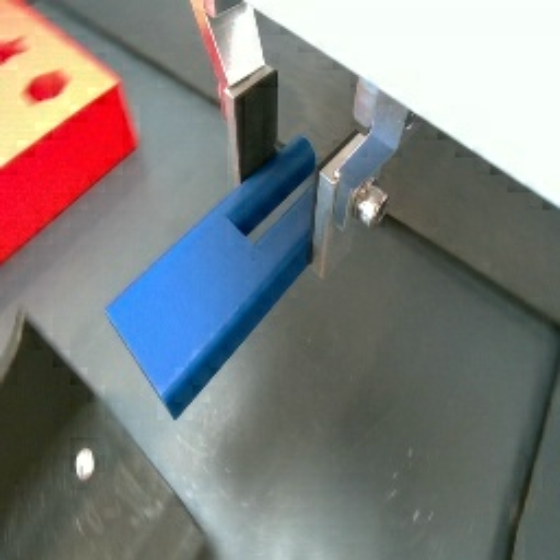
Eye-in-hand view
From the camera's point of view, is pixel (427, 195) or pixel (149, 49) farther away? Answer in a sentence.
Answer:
Of pixel (149, 49) and pixel (427, 195), the one farther from the camera is pixel (149, 49).
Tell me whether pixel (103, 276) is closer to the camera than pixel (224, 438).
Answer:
no
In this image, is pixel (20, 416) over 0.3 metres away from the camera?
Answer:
no
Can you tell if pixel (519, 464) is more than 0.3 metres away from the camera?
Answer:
no
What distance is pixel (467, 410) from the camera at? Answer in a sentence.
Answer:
Relative to the camera, pixel (467, 410) sits at a depth of 0.203 metres.
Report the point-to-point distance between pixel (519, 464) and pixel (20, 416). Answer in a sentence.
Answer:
distance from pixel (519, 464) to pixel (20, 416) is roughly 0.266 metres
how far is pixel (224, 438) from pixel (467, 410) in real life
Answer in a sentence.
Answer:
Going straight from pixel (467, 410) to pixel (224, 438) covers 0.146 metres.
